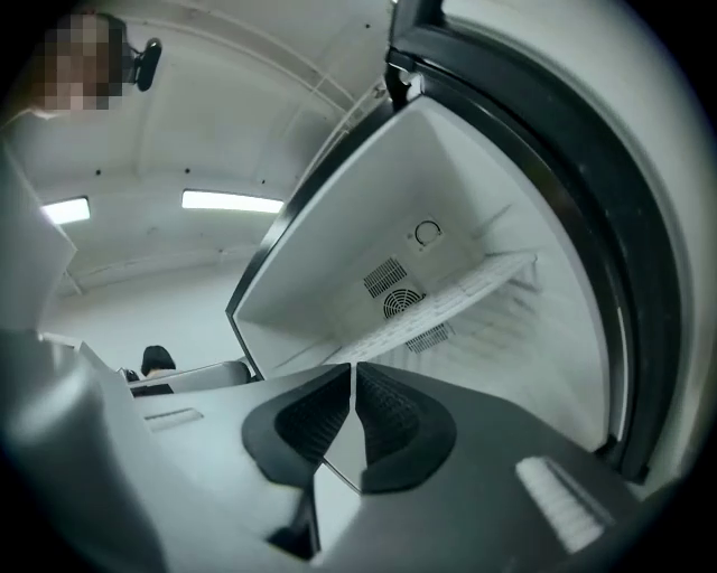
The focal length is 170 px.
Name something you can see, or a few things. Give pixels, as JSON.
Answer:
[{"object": "shelf", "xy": [448, 297]}]

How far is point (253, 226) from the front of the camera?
8.807ft

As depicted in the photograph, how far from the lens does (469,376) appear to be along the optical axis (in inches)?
11.22

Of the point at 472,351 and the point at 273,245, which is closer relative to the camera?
the point at 273,245

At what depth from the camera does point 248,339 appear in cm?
24.7

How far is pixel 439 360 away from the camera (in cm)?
31.4

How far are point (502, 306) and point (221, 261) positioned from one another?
3.542 metres

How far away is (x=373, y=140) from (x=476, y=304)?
30.2 cm

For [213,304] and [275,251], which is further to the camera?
[213,304]

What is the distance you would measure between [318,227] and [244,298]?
0.498ft

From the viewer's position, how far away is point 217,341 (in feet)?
6.328

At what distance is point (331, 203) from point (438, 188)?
162 mm

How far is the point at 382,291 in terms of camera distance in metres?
0.344

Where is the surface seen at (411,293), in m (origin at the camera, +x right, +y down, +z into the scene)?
(0.103, 0.019, 0.315)

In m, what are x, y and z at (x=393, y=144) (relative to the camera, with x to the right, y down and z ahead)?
(0.032, -0.125, 0.126)

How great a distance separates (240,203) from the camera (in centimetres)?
161.9

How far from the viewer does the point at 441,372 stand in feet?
1.026

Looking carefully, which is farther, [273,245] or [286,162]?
[286,162]
